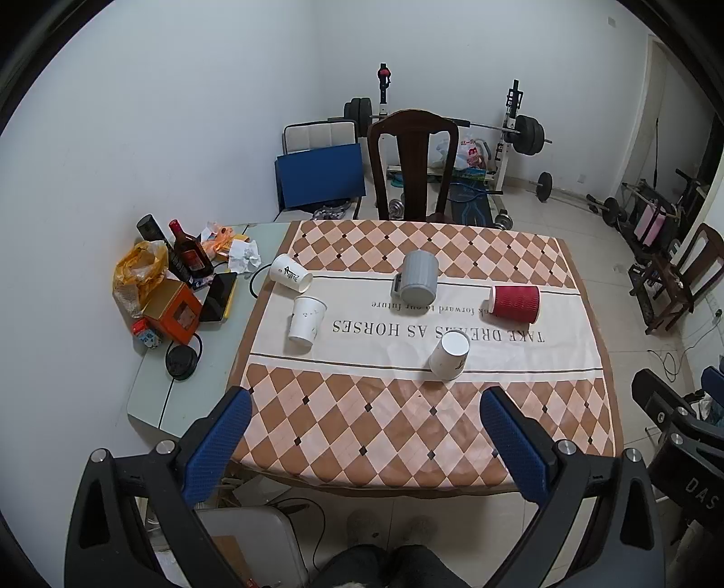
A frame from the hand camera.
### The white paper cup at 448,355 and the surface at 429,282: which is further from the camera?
surface at 429,282

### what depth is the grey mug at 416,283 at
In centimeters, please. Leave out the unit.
49.2

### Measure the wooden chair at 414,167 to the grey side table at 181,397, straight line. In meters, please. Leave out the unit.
1.087

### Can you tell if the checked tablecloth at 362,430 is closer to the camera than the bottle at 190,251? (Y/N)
Y

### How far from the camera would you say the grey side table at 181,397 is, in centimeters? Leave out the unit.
44.3

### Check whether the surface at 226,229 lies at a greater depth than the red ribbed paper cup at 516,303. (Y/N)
Y

